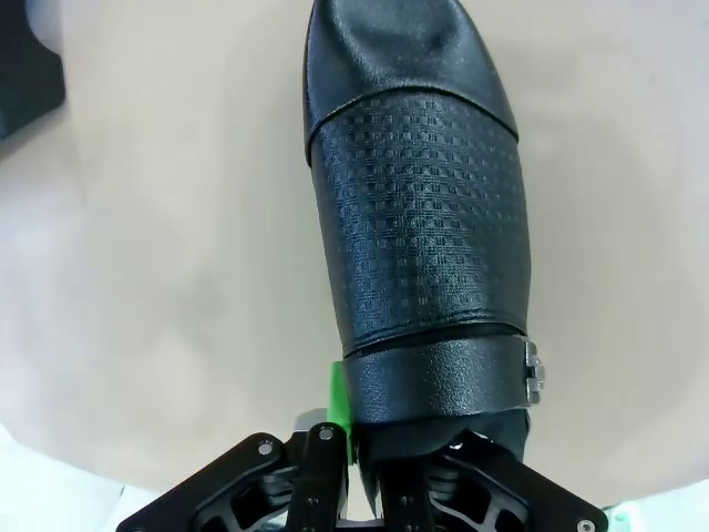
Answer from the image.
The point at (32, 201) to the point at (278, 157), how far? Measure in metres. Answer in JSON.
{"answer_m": 0.230}

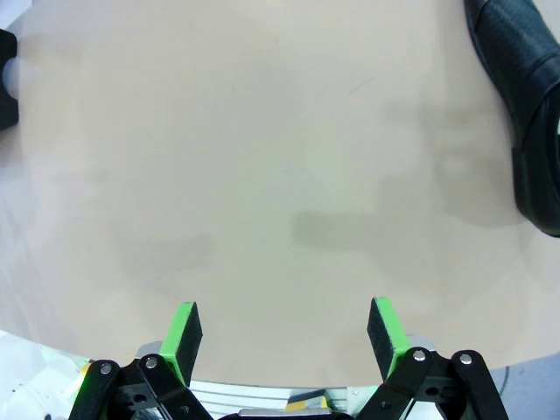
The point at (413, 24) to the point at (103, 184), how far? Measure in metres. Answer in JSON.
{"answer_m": 0.374}

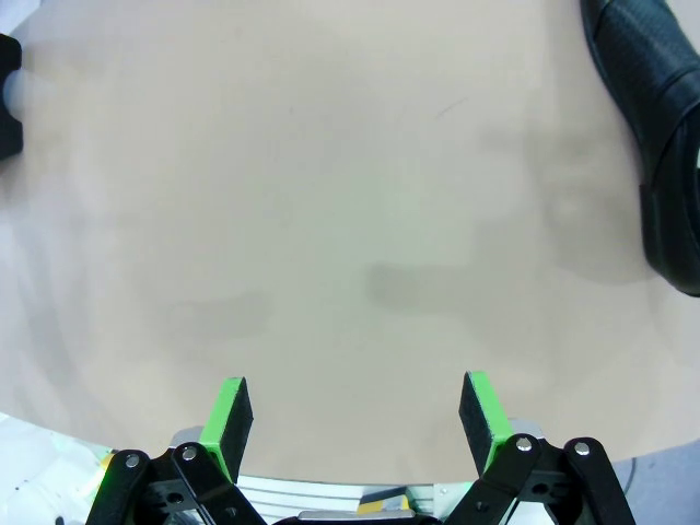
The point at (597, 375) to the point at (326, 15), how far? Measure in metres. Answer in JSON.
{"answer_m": 0.361}

